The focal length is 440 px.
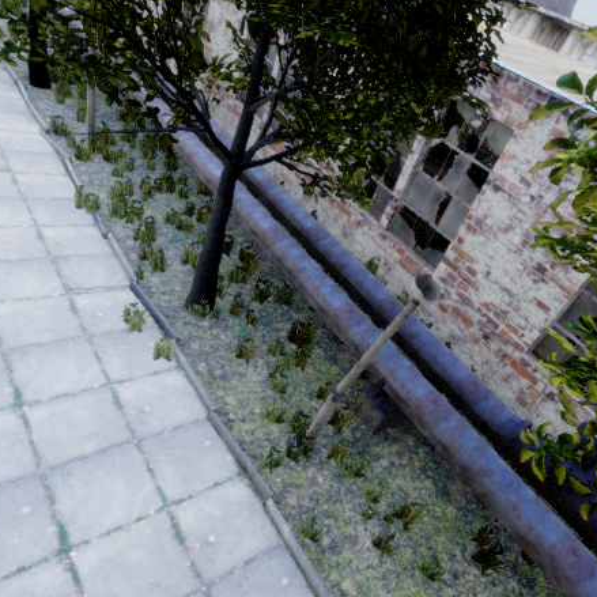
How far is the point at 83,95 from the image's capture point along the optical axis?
13.1 metres

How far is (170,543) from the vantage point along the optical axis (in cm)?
475

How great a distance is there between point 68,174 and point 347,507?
915 cm

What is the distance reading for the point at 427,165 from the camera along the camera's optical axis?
68.6 ft

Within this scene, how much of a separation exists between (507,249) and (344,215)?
461 centimetres

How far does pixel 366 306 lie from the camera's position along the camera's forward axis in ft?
25.9

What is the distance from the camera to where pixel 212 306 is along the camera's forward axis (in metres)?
7.99

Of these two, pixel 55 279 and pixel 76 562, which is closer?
pixel 76 562

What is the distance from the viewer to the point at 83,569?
438 centimetres

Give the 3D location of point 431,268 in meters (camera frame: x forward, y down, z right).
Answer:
(9.55, -0.64, 3.02)

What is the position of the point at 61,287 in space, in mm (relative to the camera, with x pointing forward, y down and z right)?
(7524, -124, -3723)

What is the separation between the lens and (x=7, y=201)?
8960 mm

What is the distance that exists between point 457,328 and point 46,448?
24.4ft

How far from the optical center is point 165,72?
16.9 ft

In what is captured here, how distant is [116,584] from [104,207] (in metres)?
7.49

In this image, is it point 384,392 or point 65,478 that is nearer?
point 65,478

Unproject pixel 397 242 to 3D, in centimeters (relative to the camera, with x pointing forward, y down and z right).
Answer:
(1016, -127, 238)

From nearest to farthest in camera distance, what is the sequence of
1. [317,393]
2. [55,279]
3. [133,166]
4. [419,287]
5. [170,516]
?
[419,287] → [170,516] → [317,393] → [55,279] → [133,166]

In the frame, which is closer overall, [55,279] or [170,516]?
[170,516]

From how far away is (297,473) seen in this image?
5821 millimetres

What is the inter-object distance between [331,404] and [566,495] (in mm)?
3426

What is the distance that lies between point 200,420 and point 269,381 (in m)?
1.23

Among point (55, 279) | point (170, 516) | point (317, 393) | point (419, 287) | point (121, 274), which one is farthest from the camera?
point (121, 274)
